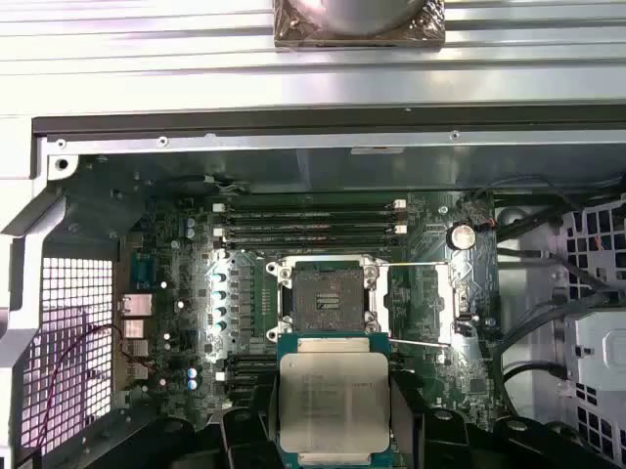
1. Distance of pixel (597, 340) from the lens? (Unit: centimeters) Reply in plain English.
23.8 cm or so.
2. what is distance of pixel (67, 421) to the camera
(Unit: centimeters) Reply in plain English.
Close to 23.7 cm.
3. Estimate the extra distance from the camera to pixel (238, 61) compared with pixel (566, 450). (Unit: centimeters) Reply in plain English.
26.7 cm behind.
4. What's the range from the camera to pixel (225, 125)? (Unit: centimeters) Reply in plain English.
Maybe 18.4 cm.
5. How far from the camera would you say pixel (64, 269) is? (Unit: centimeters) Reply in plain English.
That's 23.8 cm.
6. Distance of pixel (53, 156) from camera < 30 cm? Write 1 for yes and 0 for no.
1
